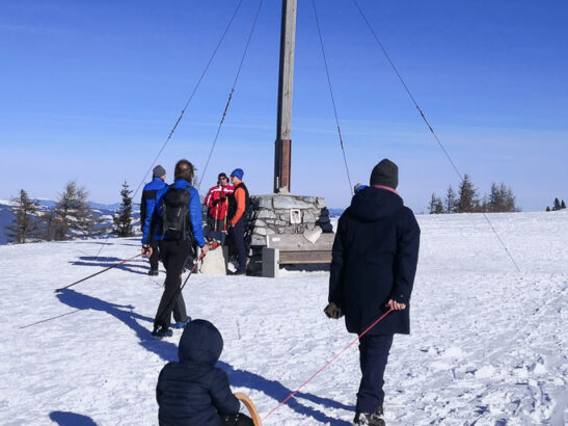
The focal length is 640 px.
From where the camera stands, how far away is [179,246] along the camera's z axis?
8143 millimetres

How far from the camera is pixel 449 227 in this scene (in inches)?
1164

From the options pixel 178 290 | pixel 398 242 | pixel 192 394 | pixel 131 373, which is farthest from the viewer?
pixel 178 290

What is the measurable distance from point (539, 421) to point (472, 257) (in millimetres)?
14105

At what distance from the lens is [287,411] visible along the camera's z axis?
583cm

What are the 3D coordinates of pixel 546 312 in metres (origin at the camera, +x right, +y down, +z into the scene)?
(3.98, 1.49, 9.74)

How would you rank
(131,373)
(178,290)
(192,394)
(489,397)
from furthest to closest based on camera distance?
1. (178,290)
2. (131,373)
3. (489,397)
4. (192,394)

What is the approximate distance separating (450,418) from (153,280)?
830 cm

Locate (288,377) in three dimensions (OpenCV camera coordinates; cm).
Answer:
(4, 174, 687)

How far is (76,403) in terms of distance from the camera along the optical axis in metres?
6.25

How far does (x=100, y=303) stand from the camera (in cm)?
1064

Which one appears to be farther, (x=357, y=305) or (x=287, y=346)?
(x=287, y=346)

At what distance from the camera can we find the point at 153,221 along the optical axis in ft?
27.6

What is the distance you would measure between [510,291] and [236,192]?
5586 millimetres

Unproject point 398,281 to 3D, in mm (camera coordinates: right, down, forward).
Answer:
(896, 528, 5028)

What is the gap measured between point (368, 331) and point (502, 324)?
4614 mm

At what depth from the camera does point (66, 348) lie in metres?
8.12

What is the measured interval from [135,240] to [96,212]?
40080mm

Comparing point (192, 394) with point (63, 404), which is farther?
point (63, 404)

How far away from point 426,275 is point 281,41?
5.97 meters

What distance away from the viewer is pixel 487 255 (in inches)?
771

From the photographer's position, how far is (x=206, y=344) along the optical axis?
410 cm

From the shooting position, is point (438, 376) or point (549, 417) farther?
point (438, 376)
